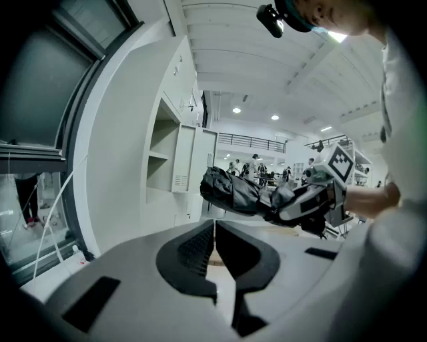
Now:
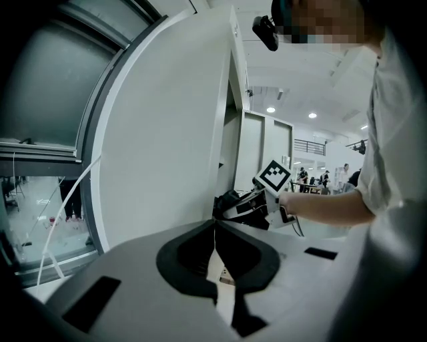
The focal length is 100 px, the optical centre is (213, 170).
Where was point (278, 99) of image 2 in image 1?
[243, 101]
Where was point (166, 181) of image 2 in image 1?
[132, 162]
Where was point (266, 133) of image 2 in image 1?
[198, 137]
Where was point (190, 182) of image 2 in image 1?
[139, 162]
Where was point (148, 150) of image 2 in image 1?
[125, 152]
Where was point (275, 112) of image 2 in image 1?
[241, 113]
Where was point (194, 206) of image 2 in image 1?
[140, 170]
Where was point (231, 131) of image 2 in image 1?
[175, 137]
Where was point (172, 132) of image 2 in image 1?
[133, 146]
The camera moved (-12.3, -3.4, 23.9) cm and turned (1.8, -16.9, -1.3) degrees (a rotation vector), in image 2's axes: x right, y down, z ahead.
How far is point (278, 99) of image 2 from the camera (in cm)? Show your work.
In image 1: (243, 101)
Lens distortion: too large to triangulate
Depth ≈ 327.8 cm
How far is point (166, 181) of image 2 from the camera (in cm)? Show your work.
In image 1: (132, 162)
Lens distortion: too large to triangulate
Depth ≈ 10.5 cm
